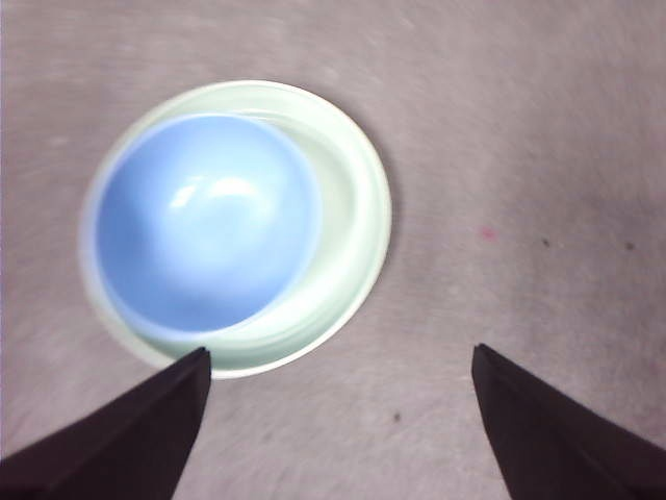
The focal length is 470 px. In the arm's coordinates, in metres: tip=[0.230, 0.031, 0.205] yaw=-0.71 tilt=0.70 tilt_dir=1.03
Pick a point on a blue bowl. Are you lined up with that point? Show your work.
Blue bowl: at (206, 218)
Where the gripper would land, going straight down: (382, 387)
Gap right in the picture: about -0.123 m
Gap up in the picture: about 0.115 m
Picture right, in the arm's axes = (cos(yaw), sin(yaw)) = (cos(-0.71), sin(-0.71)) = (0.758, -0.652)
Picture up, in the arm's axes = (-sin(yaw), cos(yaw)) = (0.652, 0.758)
Move = gap right * picture right + gap up * picture up = -0.123 * (0.758, -0.652) + 0.115 * (0.652, 0.758) = (-0.018, 0.167) m
Goal = tip + move = (0.230, 0.031) + (-0.018, 0.167) = (0.212, 0.198) m
Length of the move = sqrt((-0.018)^2 + 0.167^2) = 0.168 m
Lined up (within 0.02 m)? 0.168 >= 0.02, so no
